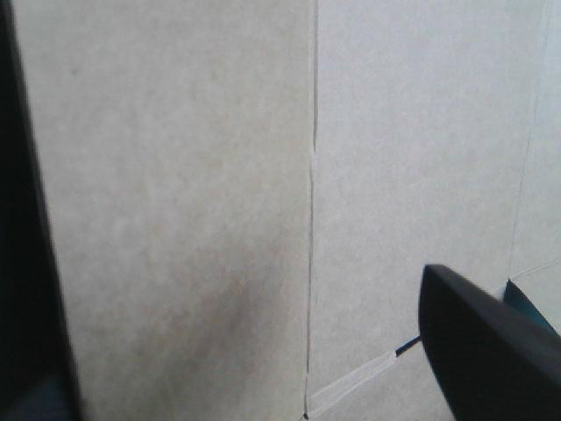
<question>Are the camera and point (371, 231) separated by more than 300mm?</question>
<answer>No.</answer>
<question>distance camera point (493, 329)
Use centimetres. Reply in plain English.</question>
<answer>Point (493, 329) has a depth from the camera of 8.4cm.</answer>
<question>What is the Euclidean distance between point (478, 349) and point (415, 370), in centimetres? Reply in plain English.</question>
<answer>The segment joining point (478, 349) and point (415, 370) has a length of 16.4cm.</answer>
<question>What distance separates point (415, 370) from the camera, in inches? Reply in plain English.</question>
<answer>Point (415, 370) lies at roughly 9.3in from the camera.</answer>
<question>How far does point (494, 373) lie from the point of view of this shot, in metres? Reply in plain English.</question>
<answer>Point (494, 373) sits 0.083m from the camera.</answer>
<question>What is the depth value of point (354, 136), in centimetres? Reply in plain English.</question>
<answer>In camera coordinates, point (354, 136) has a depth of 16.3cm.</answer>
